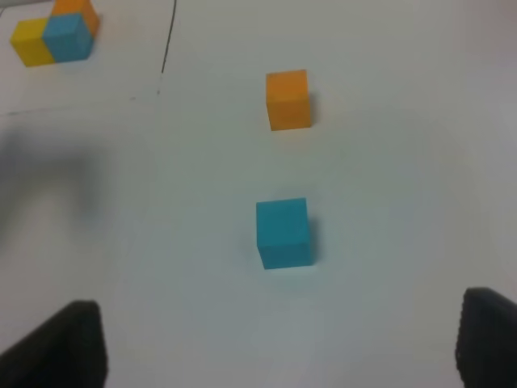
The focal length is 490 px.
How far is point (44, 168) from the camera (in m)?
0.500
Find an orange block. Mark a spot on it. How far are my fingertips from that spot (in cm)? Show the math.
Where the fingertips would meet: at (270, 317), depth ~ 12.0 cm
Orange block: at (287, 103), depth ~ 46.1 cm
Ahead = object depth - fingertip depth = 46.1 - 12.0 = 34.1 cm
Right of the fingertips ~ 2.3 cm
Down from the fingertips ~ -11.6 cm
Total distance = sqrt(ahead**2 + right**2 + down**2) = sqrt(34.1**2 + 2.3**2 + (-11.6)**2) = 36.1 cm
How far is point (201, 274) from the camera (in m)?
0.406
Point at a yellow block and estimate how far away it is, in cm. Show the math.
Pixel: (27, 42)
Edge pixels: (27, 20), (35, 65)
Apparent span = sqrt((35 - 27)**2 + (65 - 20)**2) = 46 px
True span ~ 5.4 cm
Depth = focal length * true span / apparent span = 490 * 5.4 / 46 = 57.5 cm
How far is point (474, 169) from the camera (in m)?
0.435
